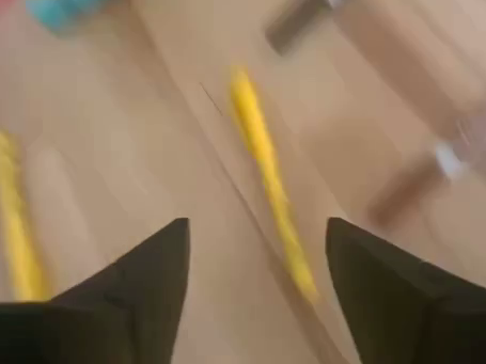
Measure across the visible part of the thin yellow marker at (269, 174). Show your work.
Actual size: about 15.2 cm
Endpoints: (234, 69), (313, 305)
Size in the image = sqrt((313 - 234)^2 + (305 - 69)^2) = 249 px
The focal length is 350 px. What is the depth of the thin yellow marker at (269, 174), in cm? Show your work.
Distance = focal length * actual size / size in the image = 350 * 15.2 / 249 = 21.4 cm
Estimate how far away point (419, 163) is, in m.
0.20
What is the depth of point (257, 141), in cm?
20.8
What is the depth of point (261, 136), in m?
0.21
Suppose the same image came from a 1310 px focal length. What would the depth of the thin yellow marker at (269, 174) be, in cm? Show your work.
Distance = focal length * actual size / size in the image = 1310 * 15.2 / 249 = 80.0 cm
